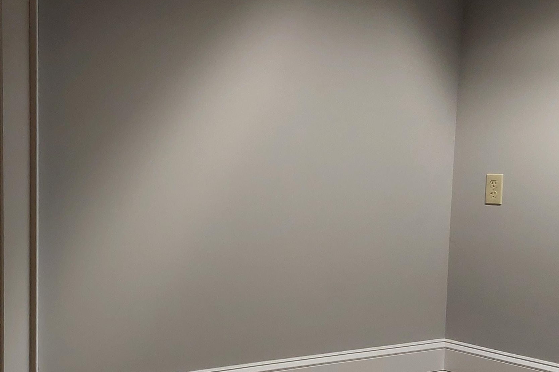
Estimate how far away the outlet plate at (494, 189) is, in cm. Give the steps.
Opposite edges: (494, 173), (493, 204)
Physical span ~ 11.8 cm
Apparent span = sqrt((494 - 493)**2 + (204 - 173)**2) = 31 px
Focal length ~ 830 px
Depth = focal length * physical span / apparent span = 830 * 11.8 / 31 = 315.9 cm
